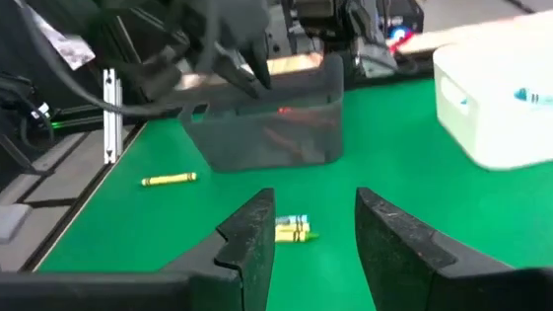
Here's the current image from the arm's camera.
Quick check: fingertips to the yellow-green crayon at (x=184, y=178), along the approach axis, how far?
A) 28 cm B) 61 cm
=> A
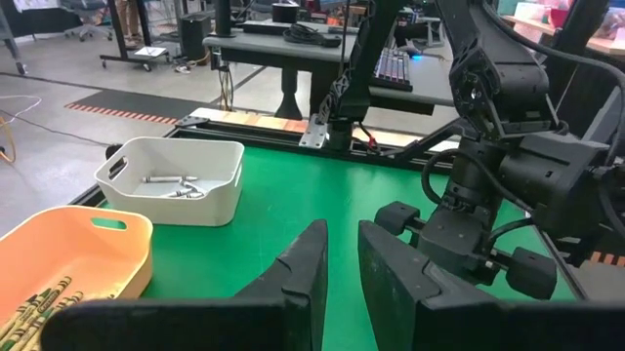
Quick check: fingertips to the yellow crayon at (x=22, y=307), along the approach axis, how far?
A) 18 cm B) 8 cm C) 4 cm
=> A
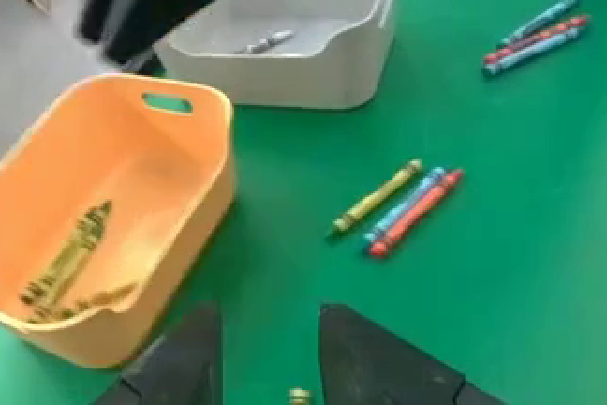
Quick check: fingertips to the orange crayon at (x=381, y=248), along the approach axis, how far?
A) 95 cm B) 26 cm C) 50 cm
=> B
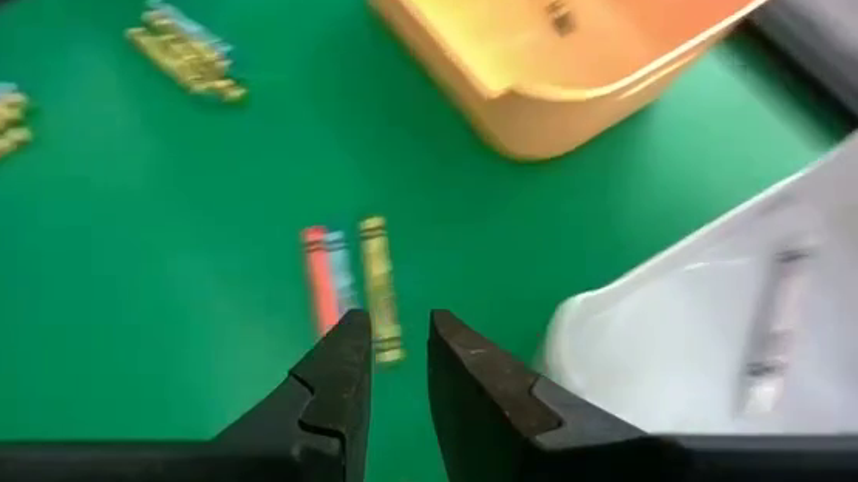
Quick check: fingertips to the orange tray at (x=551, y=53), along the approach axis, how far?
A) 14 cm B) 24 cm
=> B
